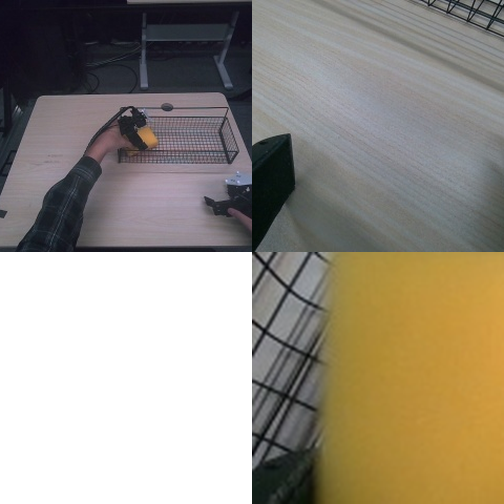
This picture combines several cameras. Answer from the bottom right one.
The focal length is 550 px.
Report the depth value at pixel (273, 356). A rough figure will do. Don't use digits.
sixteen centimetres
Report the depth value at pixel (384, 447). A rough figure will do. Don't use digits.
eight centimetres
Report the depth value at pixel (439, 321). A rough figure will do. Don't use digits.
nine centimetres
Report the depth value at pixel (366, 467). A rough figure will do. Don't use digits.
eight centimetres
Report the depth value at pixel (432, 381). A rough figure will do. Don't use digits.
eight centimetres
